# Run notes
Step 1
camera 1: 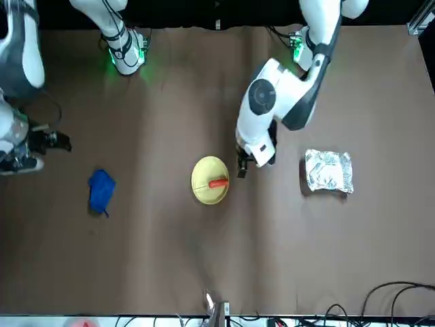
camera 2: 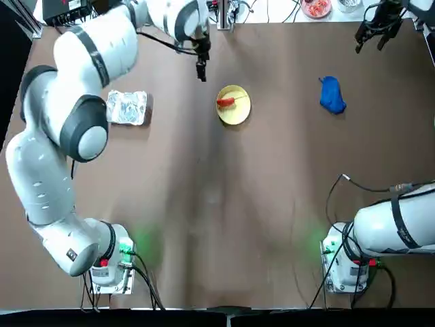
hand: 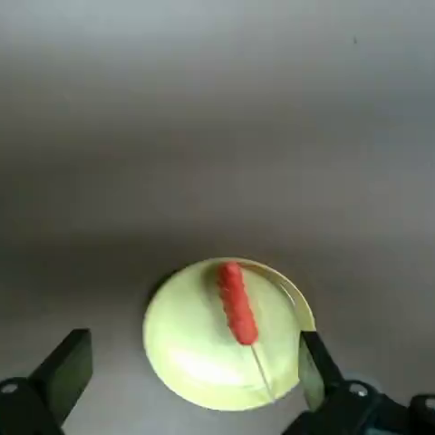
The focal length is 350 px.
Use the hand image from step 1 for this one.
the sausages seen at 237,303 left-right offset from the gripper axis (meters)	right by 0.027
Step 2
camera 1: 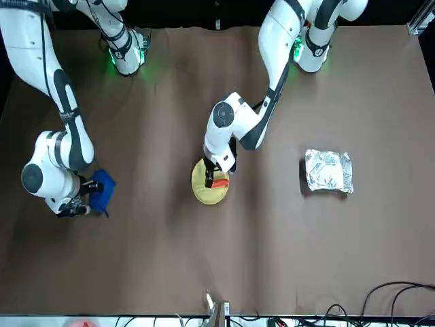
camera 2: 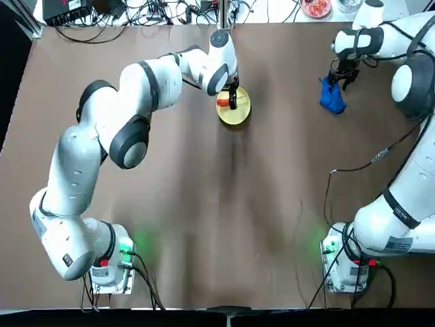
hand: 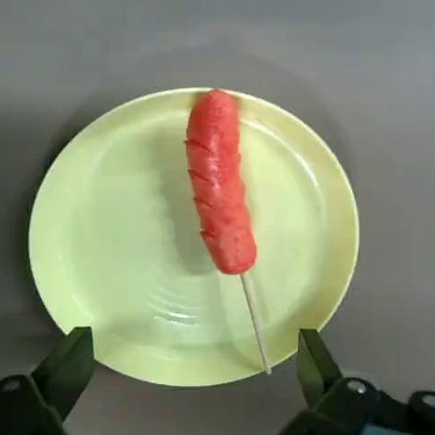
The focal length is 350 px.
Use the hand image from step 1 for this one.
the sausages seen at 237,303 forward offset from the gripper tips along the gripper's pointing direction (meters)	0.198
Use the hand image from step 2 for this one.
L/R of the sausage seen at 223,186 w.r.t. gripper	right
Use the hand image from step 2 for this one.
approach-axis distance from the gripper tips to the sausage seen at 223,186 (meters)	0.027
